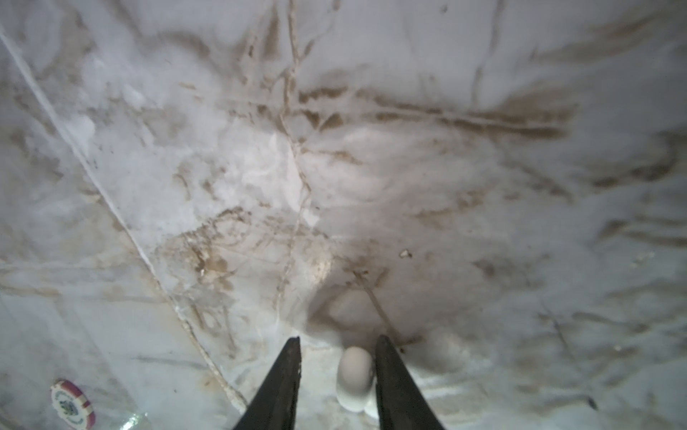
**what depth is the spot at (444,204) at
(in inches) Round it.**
The depth is 3 in.

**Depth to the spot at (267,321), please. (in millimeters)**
Somewhere near 109 mm.

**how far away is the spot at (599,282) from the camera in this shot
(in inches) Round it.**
Roughly 3 in.

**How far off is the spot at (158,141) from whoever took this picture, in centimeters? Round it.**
It's roughly 10 cm from the lens.

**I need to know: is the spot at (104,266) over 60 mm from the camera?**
Yes

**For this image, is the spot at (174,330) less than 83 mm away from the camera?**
No

